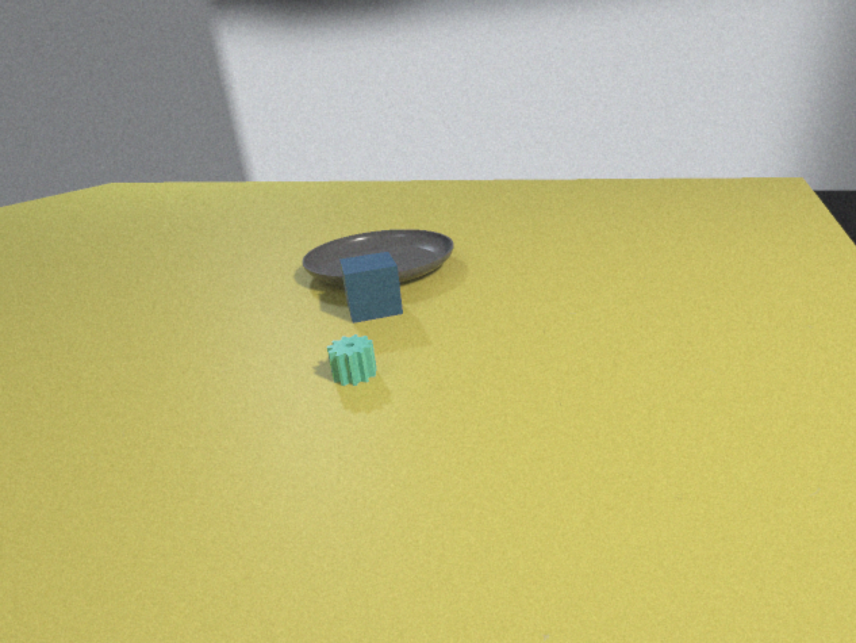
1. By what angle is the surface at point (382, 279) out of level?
90 deg
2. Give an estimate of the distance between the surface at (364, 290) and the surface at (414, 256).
0.14 metres
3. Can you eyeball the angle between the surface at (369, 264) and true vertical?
88 deg
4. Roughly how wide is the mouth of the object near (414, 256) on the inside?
0.15 metres
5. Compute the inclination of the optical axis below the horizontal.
25 deg
